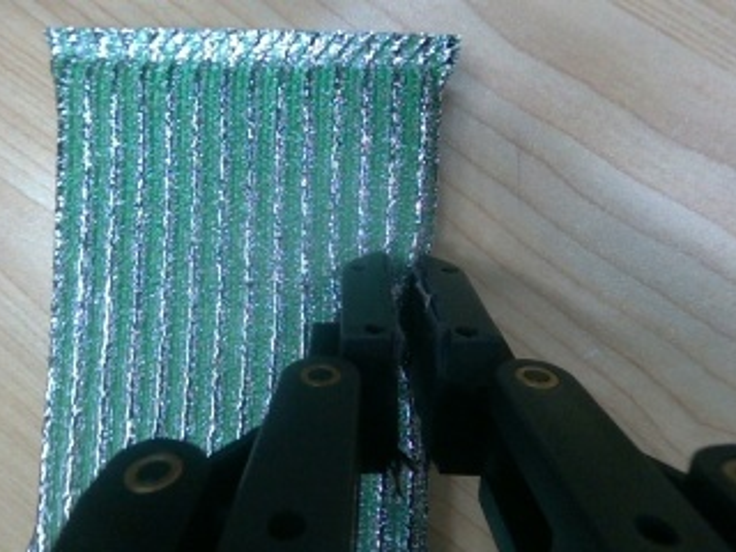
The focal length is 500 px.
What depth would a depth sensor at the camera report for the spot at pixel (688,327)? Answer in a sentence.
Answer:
Its depth is about 0.11 m.
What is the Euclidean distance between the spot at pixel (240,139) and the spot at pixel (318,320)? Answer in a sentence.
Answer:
It's about 0.04 m.
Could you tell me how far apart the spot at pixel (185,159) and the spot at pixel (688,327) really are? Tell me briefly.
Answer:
Roughly 0.12 m.
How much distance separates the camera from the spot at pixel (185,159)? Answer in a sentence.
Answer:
The spot at pixel (185,159) sits about 0.10 m away.
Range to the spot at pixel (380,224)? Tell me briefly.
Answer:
Around 0.10 m.
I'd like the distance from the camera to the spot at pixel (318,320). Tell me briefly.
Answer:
About 0.10 m from the camera.
